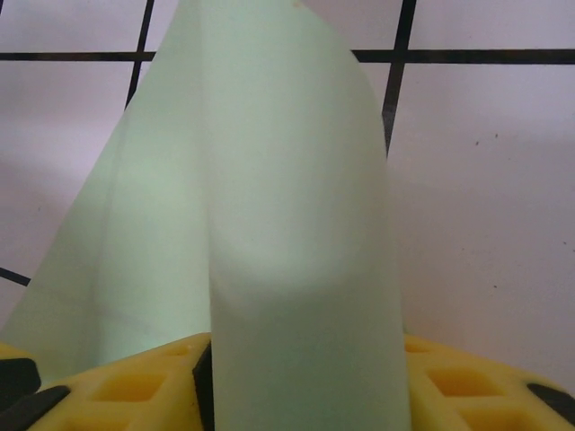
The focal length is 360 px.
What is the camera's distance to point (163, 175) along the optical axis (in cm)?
12.9

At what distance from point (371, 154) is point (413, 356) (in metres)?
0.043

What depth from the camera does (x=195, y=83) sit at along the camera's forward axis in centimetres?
12.7

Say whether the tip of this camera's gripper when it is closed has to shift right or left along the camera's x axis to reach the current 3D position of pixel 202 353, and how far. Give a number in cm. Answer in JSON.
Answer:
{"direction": "left", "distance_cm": 2.1}

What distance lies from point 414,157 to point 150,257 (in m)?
0.095

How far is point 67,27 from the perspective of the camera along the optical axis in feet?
0.512

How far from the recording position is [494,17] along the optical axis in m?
0.093

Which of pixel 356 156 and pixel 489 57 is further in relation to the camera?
pixel 489 57

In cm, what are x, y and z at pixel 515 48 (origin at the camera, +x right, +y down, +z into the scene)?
(5.9, -4.4, 9.1)

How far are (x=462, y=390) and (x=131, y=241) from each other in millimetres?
115

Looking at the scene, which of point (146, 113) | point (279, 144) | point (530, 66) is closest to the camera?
point (279, 144)

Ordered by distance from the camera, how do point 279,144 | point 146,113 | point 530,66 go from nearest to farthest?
point 279,144, point 530,66, point 146,113

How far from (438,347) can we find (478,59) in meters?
0.075

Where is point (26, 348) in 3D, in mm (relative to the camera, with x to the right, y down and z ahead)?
(-111, 55, 149)

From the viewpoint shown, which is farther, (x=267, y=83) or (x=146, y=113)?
(x=146, y=113)

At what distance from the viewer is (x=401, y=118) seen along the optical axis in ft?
0.328

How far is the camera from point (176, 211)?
4.95 inches

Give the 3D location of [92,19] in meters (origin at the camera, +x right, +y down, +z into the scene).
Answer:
(-0.083, -0.086, 0.151)

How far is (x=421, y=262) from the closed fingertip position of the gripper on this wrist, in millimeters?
41

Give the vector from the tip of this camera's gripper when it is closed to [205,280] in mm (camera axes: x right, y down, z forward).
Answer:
(-30, -14, 26)

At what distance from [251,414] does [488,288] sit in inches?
2.54

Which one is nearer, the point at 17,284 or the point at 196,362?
the point at 196,362

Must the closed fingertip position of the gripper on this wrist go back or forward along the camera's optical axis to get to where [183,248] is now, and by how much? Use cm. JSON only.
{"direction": "forward", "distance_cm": 3.0}

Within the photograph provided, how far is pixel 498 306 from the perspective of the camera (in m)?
0.087

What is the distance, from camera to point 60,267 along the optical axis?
14.5 cm

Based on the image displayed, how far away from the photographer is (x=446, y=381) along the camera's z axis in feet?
0.233

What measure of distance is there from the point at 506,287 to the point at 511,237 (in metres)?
0.013
